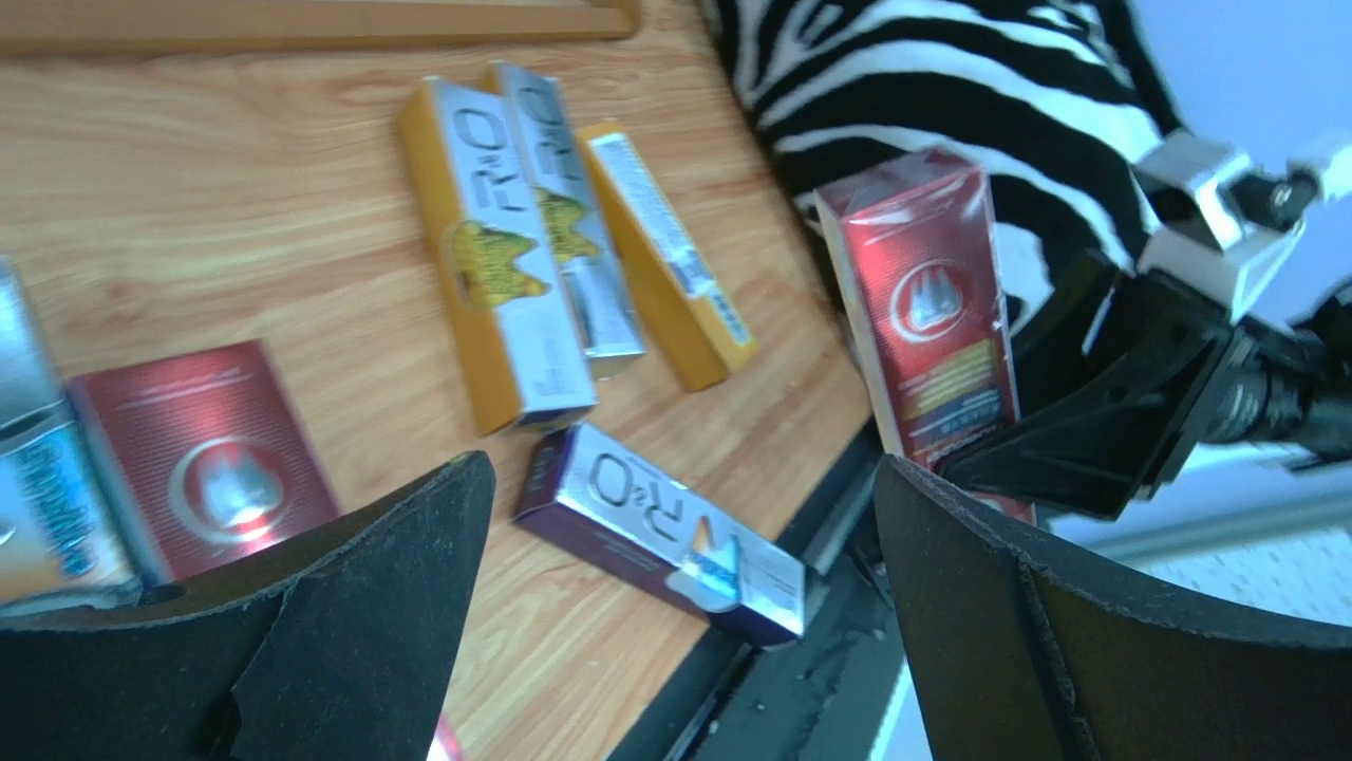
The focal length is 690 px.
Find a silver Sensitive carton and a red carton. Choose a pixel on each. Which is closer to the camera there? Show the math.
Silver Sensitive carton: pixel (603, 503), depth ~ 33.2 cm
Red carton: pixel (208, 471), depth ~ 22.0 cm
Depths: 22.0 < 33.2
Closer to the camera: red carton
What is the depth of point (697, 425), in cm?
47.1
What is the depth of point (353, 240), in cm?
33.2
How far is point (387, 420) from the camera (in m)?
0.312
